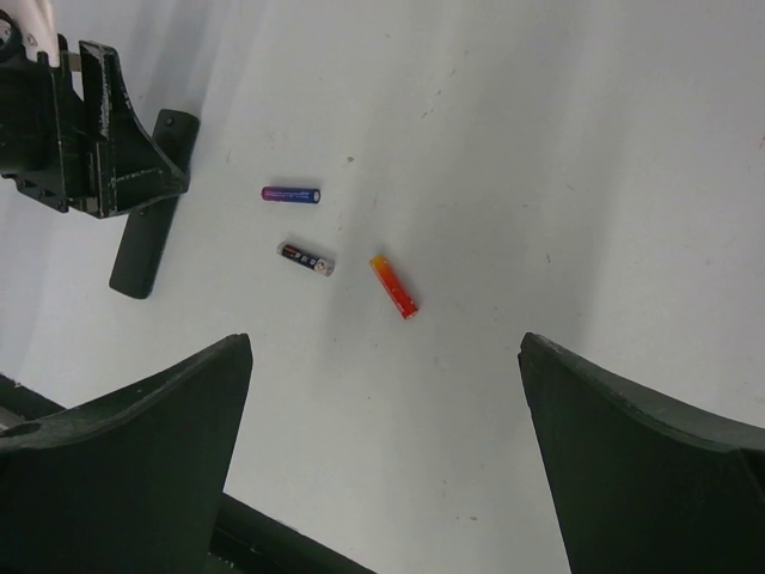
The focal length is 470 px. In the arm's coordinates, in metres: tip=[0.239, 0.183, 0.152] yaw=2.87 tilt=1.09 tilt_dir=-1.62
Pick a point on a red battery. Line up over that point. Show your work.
Red battery: at (393, 286)
Going straight down, the gripper lands at: (477, 351)
Gap right in the image ~ -0.047 m
Gap up in the image ~ 0.040 m
Image right, in the arm's axes = (cos(yaw), sin(yaw)) = (cos(2.87), sin(2.87)) = (-0.963, 0.268)
Image up, in the arm's axes = (-sin(yaw), cos(yaw)) = (-0.268, -0.963)
Move = gap right * image right + gap up * image up = -0.047 * (-0.963, 0.268) + 0.040 * (-0.268, -0.963) = (0.035, -0.051) m
New position = tip + move = (0.239, 0.183) + (0.035, -0.051) = (0.274, 0.132) m
Distance to move = sqrt(0.035**2 + (-0.051)**2) = 0.062 m
Lined up before the move (within 0.02 m)? 0.062 >= 0.02, so no
